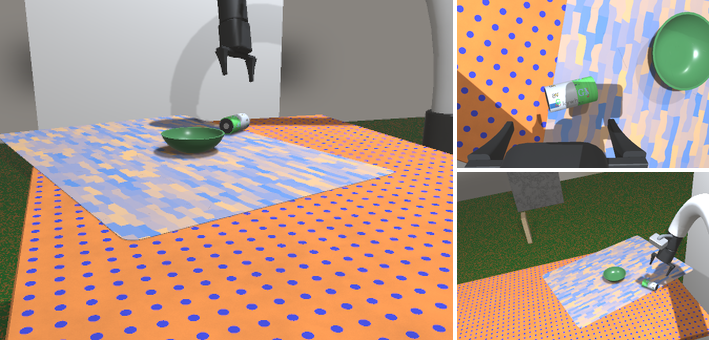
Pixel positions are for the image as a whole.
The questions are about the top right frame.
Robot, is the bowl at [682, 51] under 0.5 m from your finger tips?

Yes

